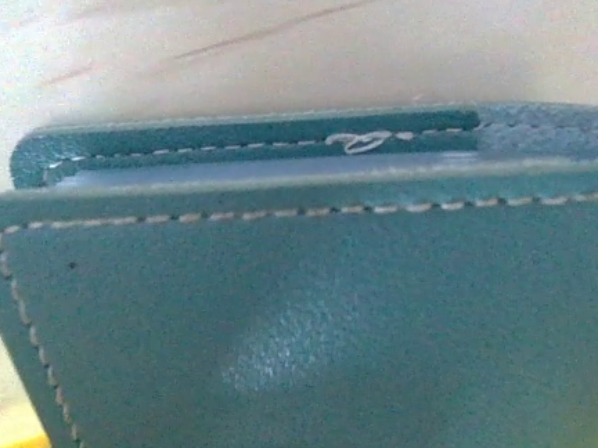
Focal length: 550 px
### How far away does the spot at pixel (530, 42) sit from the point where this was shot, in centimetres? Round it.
Roughly 7 cm

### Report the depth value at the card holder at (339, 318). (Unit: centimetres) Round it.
Roughly 6 cm

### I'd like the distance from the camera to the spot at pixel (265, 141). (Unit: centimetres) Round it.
Roughly 7 cm

